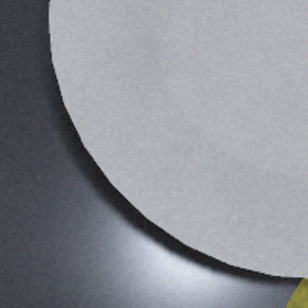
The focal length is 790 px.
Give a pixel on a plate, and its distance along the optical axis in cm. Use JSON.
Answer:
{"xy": [291, 40], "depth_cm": 38.8}

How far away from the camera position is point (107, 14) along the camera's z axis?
37.1 centimetres

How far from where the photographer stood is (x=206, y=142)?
373 mm

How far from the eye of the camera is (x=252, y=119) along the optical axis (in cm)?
37.8

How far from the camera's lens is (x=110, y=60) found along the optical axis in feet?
1.203

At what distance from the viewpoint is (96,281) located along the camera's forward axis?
0.359 m
